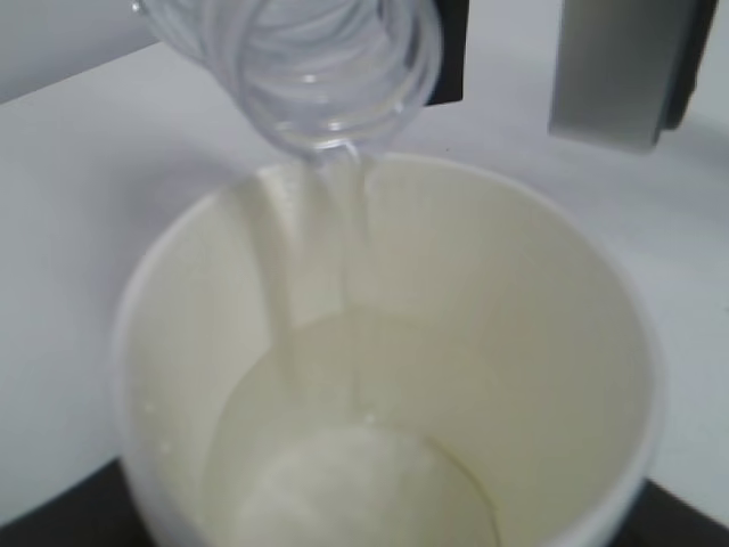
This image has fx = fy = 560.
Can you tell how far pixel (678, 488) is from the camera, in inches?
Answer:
7.8
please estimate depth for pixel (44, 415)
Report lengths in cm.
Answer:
20.6
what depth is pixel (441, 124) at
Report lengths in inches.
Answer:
14.1
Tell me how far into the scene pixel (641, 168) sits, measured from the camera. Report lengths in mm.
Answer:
333
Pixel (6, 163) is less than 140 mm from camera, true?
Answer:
no
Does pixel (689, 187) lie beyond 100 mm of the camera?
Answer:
yes
